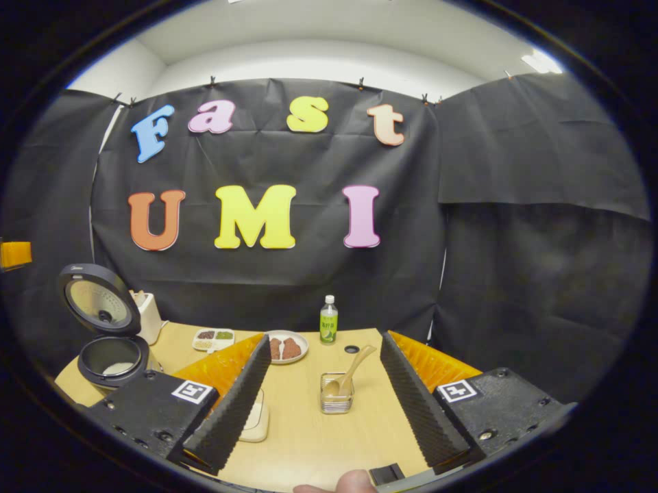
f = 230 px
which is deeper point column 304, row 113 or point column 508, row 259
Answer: Point column 304, row 113.
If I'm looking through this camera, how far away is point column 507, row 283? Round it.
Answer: 63 centimeters.
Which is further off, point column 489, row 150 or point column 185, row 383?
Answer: Point column 489, row 150.
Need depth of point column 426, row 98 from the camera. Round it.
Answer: 99 centimeters.
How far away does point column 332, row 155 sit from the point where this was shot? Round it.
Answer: 93 centimeters.
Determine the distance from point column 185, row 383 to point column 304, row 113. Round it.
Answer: 114 centimeters.
